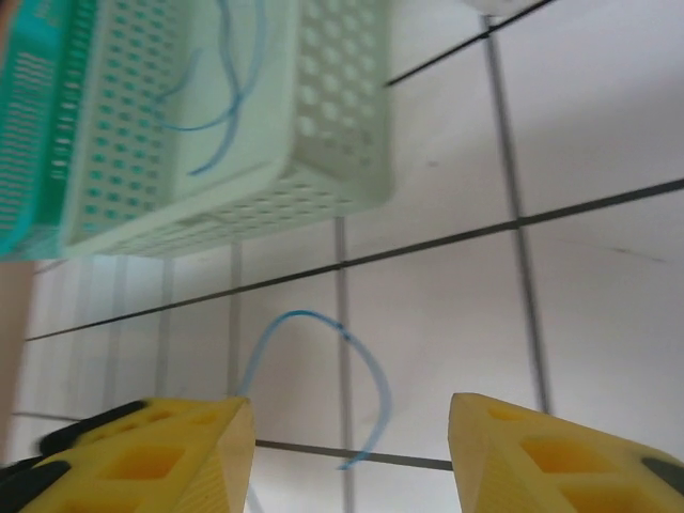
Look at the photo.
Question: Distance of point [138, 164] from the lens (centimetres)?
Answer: 36.4 centimetres

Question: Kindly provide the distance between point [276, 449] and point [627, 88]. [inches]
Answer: 9.8 inches

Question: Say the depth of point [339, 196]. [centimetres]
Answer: 20.8 centimetres

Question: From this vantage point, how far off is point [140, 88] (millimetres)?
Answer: 374 millimetres

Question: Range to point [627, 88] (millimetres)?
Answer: 162 millimetres

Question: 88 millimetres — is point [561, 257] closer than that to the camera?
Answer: No

